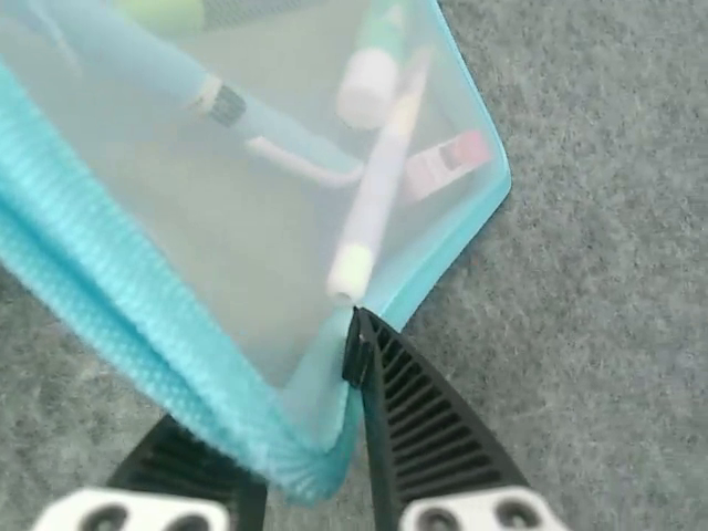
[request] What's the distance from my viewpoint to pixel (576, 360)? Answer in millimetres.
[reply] 224
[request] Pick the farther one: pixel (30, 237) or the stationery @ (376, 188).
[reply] stationery @ (376, 188)
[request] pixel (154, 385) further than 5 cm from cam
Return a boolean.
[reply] true
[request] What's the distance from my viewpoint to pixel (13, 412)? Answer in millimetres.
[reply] 163
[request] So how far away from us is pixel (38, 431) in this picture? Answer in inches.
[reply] 6.5
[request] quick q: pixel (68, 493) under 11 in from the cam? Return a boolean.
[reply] true
